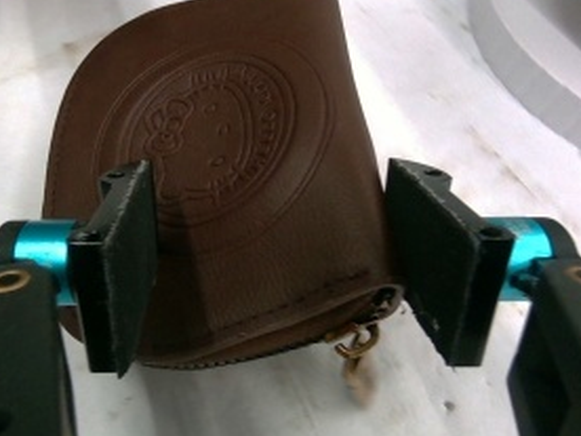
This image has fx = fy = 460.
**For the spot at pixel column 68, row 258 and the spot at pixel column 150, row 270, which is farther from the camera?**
spot at pixel column 150, row 270

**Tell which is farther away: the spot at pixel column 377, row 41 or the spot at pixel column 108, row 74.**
spot at pixel column 377, row 41

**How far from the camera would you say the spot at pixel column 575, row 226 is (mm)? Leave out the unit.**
150

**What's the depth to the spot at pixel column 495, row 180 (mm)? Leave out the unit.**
157

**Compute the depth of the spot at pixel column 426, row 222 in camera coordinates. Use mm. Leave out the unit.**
87

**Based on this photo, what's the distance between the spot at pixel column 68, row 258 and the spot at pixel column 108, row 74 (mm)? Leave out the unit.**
73

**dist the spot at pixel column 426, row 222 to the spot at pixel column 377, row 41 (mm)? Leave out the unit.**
125

